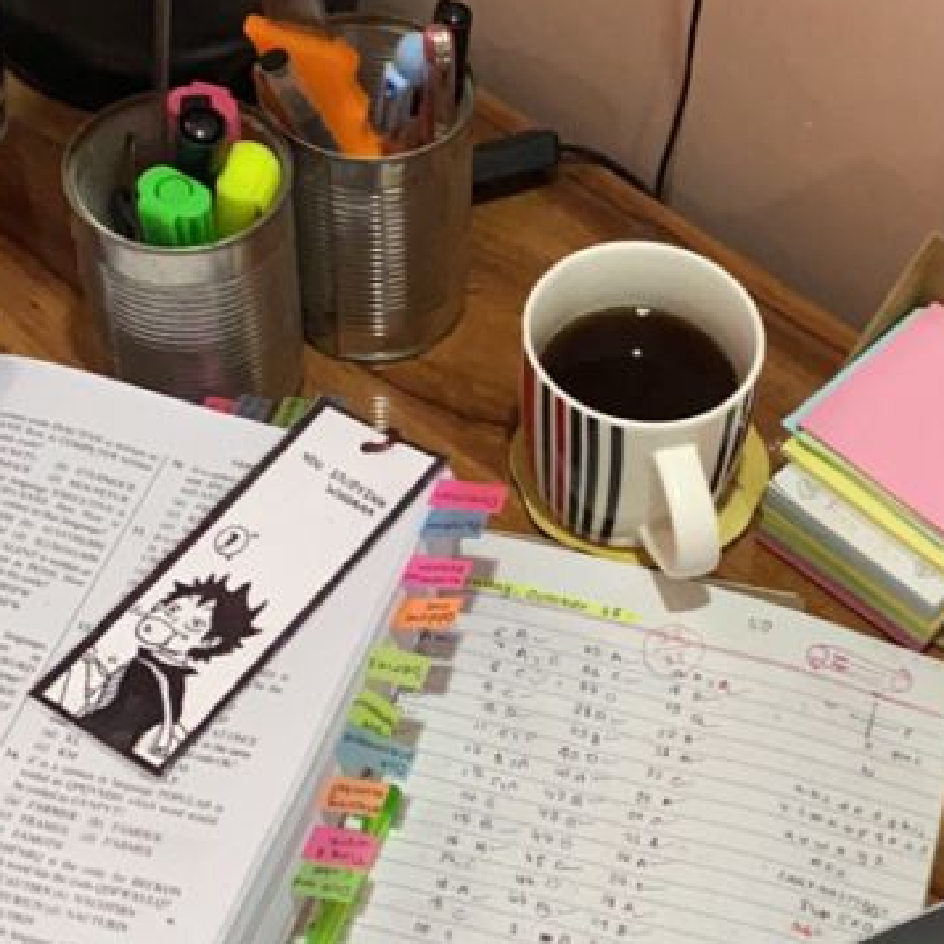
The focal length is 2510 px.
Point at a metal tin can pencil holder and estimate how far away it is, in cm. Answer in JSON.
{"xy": [382, 223], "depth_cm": 71.1}
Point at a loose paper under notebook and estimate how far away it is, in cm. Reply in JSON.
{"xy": [548, 932], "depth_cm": 64.0}
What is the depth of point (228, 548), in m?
0.651
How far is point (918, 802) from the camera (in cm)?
67.3
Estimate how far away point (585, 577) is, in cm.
70.3
